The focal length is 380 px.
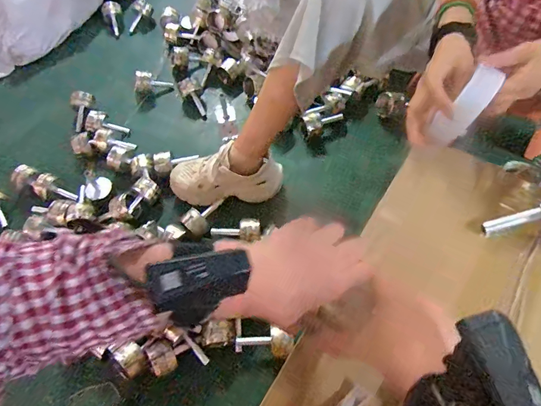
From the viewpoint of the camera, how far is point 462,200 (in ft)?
1.663

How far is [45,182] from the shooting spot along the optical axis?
844mm

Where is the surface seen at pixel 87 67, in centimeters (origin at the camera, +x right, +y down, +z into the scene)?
(-60.7, -44.8, 118.6)

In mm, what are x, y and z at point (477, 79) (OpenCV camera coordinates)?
(248, -152, 476)

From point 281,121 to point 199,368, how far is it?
19.57 inches

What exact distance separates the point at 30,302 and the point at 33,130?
1038 mm

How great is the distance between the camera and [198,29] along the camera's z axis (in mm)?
1113

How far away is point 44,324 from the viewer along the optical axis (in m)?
0.243

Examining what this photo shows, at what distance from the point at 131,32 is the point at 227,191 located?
737 mm

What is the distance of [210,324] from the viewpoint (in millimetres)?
697

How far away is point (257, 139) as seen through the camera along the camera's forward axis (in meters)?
0.782

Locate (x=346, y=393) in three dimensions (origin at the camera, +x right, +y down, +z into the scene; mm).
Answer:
(75, 194, 410)

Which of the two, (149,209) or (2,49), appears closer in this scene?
(149,209)

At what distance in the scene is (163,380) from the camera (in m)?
0.683

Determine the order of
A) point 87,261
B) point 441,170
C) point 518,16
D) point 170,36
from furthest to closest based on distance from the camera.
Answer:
point 170,36 → point 518,16 → point 441,170 → point 87,261

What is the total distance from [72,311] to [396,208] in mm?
388

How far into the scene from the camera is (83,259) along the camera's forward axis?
0.256 metres

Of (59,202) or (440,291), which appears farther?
(59,202)

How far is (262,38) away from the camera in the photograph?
3.193 ft

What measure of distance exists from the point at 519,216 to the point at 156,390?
618mm

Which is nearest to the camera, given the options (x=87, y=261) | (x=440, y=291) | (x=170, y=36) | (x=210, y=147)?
(x=87, y=261)

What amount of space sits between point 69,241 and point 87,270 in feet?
0.081
